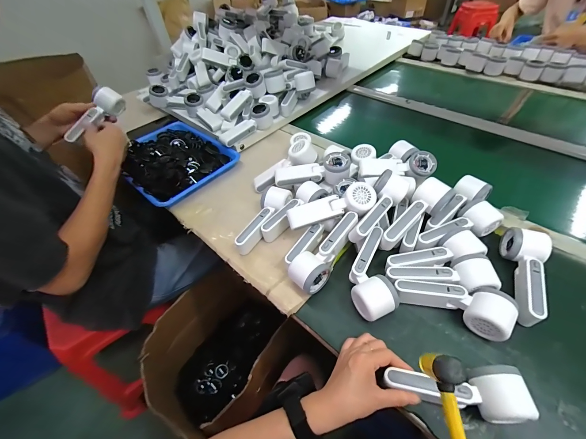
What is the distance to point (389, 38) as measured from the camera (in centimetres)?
132.9

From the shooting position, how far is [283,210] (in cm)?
56.0

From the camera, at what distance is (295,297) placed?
47.4 centimetres

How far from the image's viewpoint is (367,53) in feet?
4.47

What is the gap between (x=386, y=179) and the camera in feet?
1.68

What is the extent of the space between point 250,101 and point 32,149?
0.53 meters

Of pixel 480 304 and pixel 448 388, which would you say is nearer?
pixel 448 388

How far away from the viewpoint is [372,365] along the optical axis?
35.2 cm

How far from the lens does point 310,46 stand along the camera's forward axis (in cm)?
104.8

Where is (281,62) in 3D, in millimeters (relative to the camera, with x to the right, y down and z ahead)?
(-38, -516, 895)

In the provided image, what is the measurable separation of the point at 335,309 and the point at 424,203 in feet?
0.82

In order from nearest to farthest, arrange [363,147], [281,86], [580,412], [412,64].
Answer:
[580,412] < [363,147] < [281,86] < [412,64]

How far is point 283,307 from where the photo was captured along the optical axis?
1.531ft

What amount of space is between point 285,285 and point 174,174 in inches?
15.85

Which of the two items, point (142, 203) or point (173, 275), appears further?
point (142, 203)

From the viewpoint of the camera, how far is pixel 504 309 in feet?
1.29

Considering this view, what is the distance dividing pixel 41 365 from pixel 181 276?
0.79 meters

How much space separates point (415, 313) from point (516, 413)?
0.15 metres

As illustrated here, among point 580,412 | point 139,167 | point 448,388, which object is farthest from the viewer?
point 139,167

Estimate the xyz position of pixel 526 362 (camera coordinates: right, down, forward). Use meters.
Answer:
(0.332, 0.204, 0.388)

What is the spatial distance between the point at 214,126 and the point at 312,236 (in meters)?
0.51

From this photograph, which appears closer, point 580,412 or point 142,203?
point 580,412

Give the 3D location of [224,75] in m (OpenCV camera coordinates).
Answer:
(-0.230, -0.487, 0.921)
